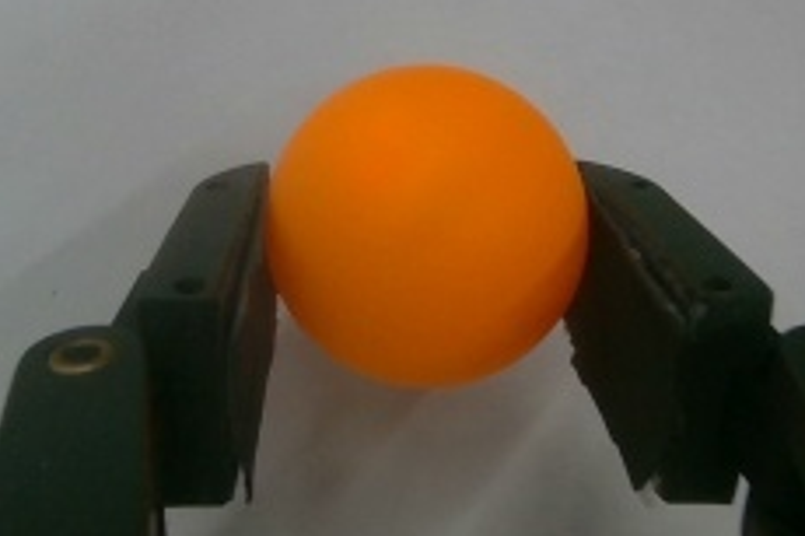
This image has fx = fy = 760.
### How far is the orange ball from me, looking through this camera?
7.2 cm.

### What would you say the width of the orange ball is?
3.5 cm.

